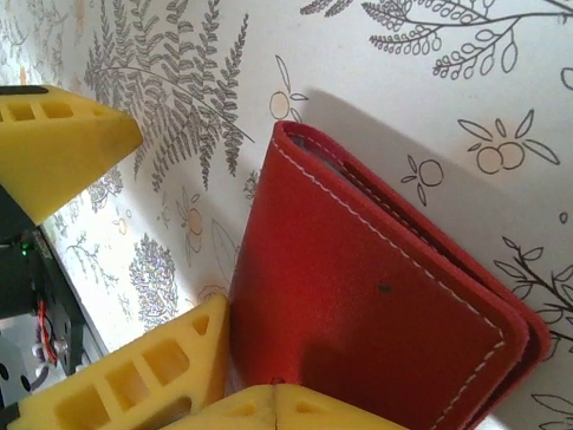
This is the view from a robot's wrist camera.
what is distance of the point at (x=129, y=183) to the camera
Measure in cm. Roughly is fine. About 23 centimeters.
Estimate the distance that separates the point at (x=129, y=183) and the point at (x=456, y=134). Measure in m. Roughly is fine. About 0.17 meters.
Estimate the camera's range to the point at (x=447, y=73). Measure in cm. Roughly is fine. About 9 centimeters.
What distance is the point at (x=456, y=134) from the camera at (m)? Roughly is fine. About 0.09 meters.
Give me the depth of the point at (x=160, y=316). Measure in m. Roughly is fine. About 0.22 meters.
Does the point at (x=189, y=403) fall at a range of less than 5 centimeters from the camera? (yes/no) No.
